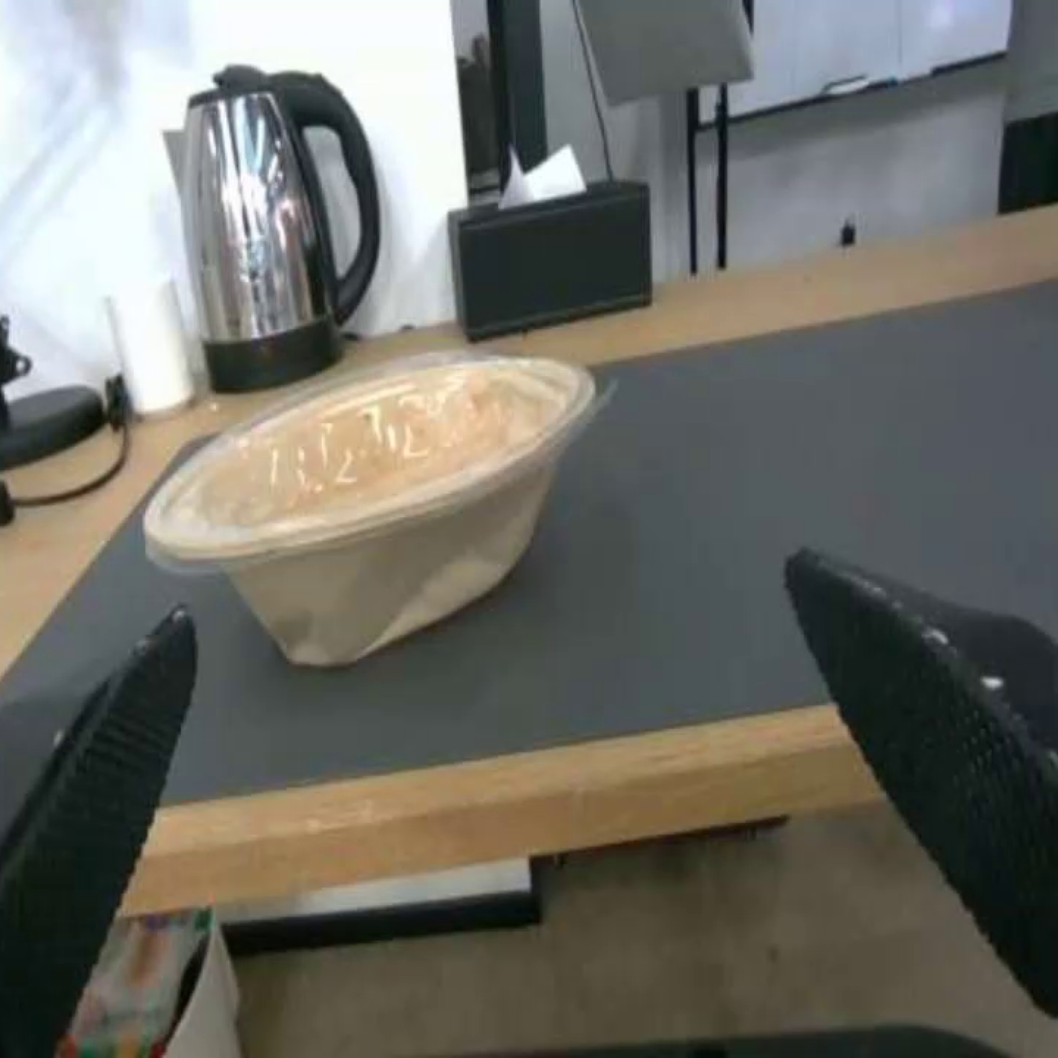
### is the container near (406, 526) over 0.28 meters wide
nope

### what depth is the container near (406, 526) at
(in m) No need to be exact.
Approximately 0.26 meters.

